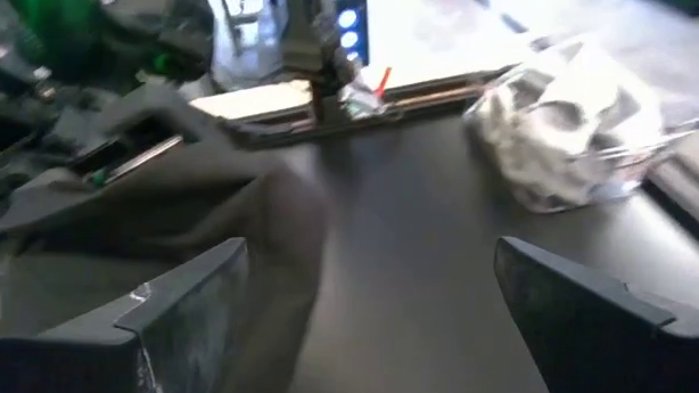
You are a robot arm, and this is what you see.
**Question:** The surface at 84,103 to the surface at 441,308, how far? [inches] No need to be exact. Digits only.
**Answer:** 13

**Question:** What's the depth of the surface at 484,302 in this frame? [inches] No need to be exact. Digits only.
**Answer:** 15

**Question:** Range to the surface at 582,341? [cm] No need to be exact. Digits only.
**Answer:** 7

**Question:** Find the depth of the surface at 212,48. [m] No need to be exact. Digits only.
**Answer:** 0.29

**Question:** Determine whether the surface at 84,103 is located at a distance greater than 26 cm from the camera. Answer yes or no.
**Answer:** no

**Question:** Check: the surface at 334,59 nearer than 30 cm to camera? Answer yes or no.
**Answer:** no

